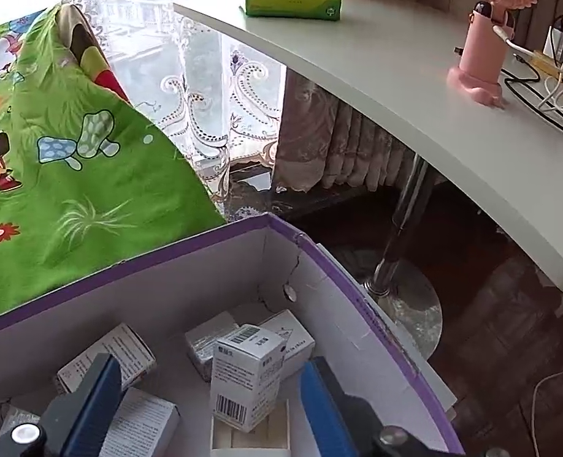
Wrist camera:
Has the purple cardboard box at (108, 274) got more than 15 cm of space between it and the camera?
Yes.
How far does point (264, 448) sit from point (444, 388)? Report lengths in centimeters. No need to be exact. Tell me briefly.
Just about 19 cm.
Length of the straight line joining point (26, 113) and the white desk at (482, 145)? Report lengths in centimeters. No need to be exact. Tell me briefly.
About 46 cm, straight-line.
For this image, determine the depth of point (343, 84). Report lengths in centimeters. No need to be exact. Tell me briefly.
Approximately 30 cm.
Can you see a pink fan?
Yes.
